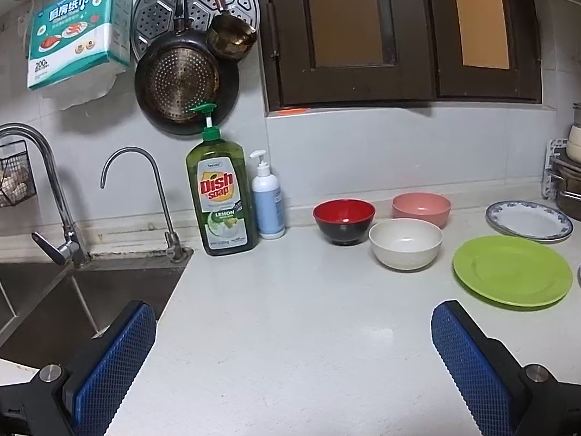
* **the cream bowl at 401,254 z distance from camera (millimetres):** 499
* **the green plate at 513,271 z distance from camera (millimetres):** 467
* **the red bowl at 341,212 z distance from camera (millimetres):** 690
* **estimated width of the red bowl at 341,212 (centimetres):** 10
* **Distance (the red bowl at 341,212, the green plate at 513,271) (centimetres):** 36
